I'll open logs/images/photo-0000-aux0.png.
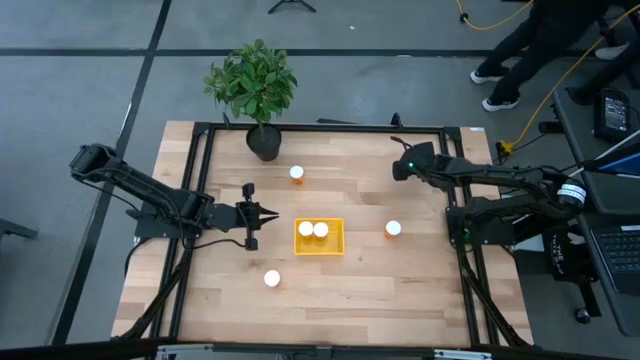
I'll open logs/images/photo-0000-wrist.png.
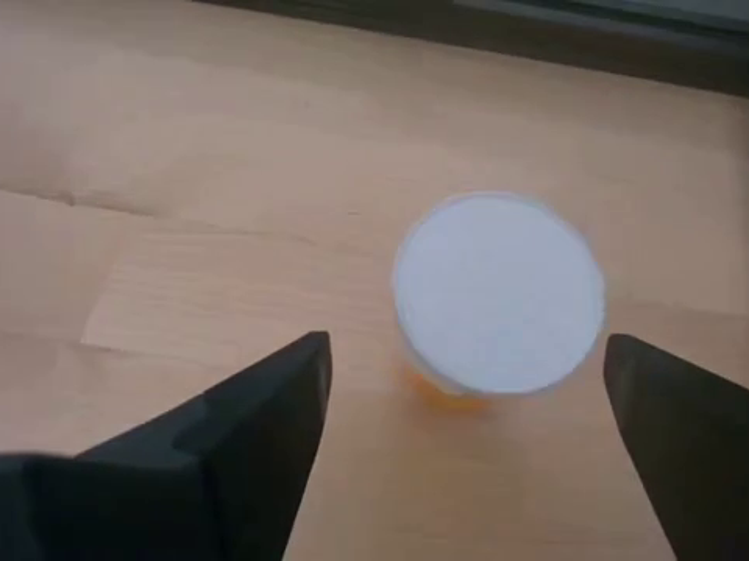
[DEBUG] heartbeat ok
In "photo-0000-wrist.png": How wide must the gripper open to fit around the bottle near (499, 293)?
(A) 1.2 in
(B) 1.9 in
(B) 1.9 in
